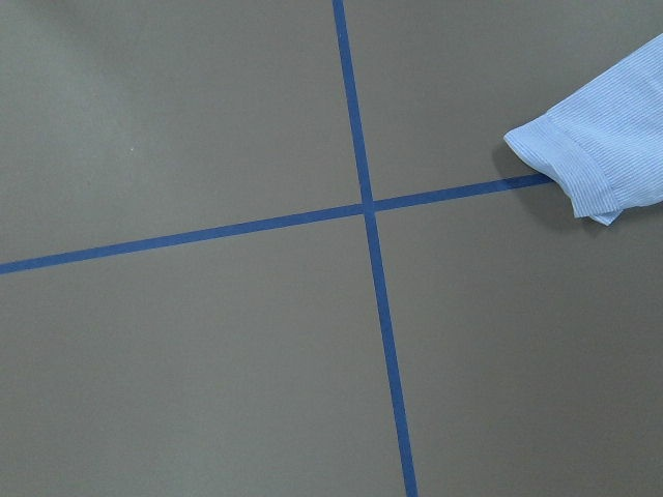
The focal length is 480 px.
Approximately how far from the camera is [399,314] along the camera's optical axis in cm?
42.4

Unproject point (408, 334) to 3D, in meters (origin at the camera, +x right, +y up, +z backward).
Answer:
(0.067, -0.073, -0.422)

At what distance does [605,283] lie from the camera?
1.332ft

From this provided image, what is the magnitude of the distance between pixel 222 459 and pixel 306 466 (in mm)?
76

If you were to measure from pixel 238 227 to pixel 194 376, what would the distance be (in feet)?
0.47

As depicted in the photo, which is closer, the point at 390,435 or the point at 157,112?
the point at 390,435

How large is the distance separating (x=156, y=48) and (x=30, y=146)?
161 mm

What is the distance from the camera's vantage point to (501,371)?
410 millimetres

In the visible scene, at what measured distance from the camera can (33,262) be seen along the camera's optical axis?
46.9 cm

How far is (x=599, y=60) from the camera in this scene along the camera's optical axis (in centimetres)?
42.3

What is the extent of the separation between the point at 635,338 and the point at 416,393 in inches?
7.36

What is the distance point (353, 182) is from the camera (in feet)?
1.44

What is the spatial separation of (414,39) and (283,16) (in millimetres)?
127

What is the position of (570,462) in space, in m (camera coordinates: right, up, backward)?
(0.197, -0.175, -0.398)

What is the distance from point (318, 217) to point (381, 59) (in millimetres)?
158

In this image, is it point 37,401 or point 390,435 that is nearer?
point 390,435

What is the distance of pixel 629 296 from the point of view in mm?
403

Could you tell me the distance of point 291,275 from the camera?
17.26 inches

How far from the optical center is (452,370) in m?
0.41

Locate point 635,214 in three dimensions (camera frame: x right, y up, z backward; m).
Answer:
(0.257, 0.031, -0.408)

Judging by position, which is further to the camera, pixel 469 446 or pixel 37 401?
pixel 37 401
